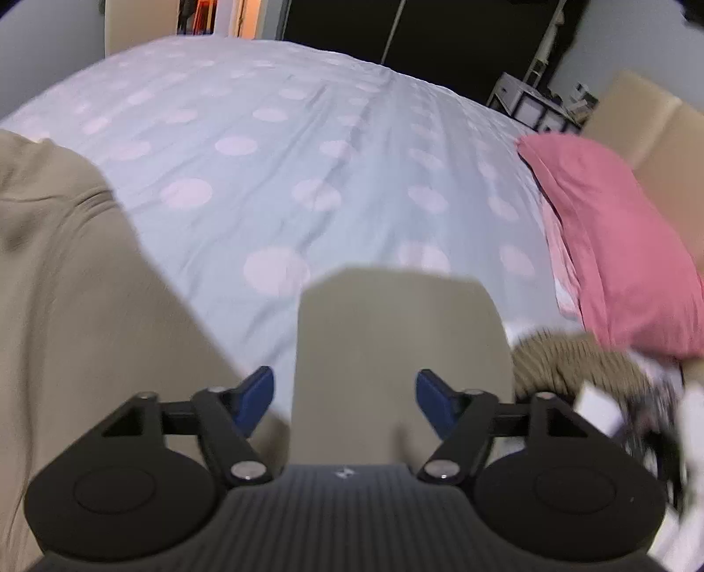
[request] What is the Euclidean distance between the pink pillow seen at (616,229) and the spot at (131,367)?
A) 0.74 m B) 1.44 m C) 5.47 m D) 2.81 m
[reply] A
[request] How far would I have to move to get from the spot at (520,346) to the spot at (283,329) in a straight line?
A) 0.16 m B) 0.82 m C) 0.47 m D) 0.27 m
[reply] D
[request] What is the true 3D distance from the spot at (210,207) to the spot at (253,261)?
A) 0.05 m B) 0.03 m C) 0.11 m D) 0.07 m
[reply] C
[request] Which is closer to where the photo was taken from, the spot at (253,261) or the pink pillow seen at (616,229)?
A) the pink pillow seen at (616,229) B) the spot at (253,261)
[reply] B
[request] how far away is the spot at (283,329) from the camera in this shot
A) 0.32 m B) 0.67 m C) 0.46 m D) 0.22 m
[reply] A
[request] Does the spot at (131,367) sit beyond the 0.4 m mark from the camera?
A) No B) Yes
[reply] A
[request] Which has the lower depth value, the spot at (210,207) or the spot at (145,299)?
A) the spot at (145,299) B) the spot at (210,207)
[reply] A
